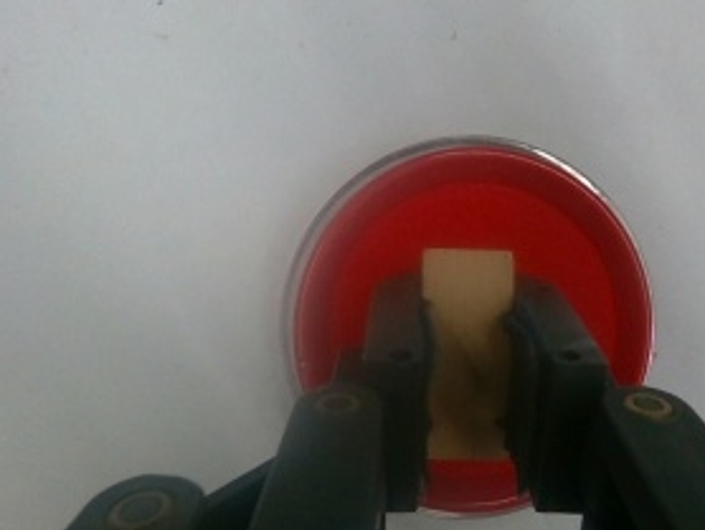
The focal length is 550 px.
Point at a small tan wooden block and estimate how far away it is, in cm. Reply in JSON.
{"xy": [465, 272], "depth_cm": 9.3}
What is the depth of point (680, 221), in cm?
13.6
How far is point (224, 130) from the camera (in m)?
0.118
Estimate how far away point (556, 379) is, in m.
0.074
